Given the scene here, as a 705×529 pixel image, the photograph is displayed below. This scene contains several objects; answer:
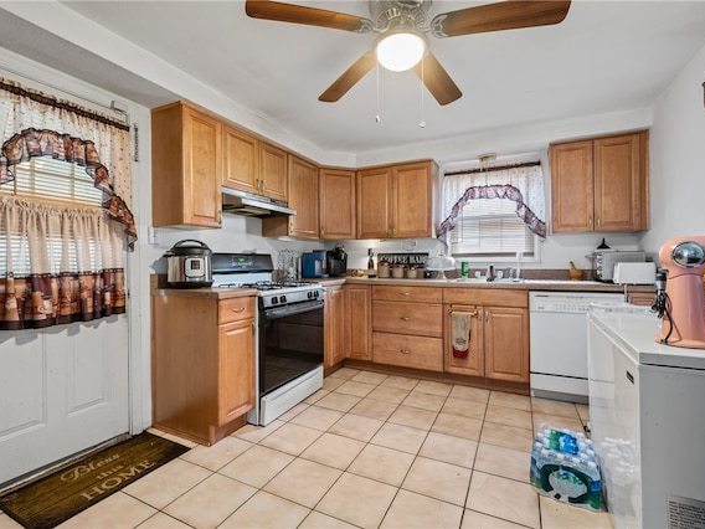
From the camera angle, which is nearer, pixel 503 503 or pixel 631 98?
pixel 503 503

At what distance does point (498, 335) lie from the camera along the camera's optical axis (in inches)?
116

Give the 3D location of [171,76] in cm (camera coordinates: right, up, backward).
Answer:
(-116, 121, -216)

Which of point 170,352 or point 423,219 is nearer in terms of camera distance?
point 170,352

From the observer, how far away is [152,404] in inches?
95.3

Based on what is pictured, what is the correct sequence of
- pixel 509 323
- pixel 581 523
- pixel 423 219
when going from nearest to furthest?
pixel 581 523, pixel 509 323, pixel 423 219

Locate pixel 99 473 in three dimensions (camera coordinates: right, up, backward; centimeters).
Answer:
(-140, -116, -187)

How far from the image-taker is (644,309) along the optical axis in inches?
67.8

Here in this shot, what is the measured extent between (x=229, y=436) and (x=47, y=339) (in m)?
1.20

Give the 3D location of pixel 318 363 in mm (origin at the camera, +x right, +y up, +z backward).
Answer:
(-307, -892, -3033)

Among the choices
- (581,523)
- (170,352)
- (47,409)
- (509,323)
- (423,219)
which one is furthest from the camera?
(423,219)

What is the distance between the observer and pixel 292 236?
3.40 meters

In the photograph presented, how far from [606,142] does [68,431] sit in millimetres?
4508

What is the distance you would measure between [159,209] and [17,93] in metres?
0.88

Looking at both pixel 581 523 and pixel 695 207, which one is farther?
pixel 695 207

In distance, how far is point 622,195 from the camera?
9.45 ft

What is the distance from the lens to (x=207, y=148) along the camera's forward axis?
2470mm

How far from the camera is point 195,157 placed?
93.5 inches

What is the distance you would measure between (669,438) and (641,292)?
2.03m

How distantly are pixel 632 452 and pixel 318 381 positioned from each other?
2328mm

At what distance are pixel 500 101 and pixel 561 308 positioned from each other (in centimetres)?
174

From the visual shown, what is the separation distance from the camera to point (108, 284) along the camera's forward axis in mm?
2137

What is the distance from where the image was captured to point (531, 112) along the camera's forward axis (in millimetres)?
2867
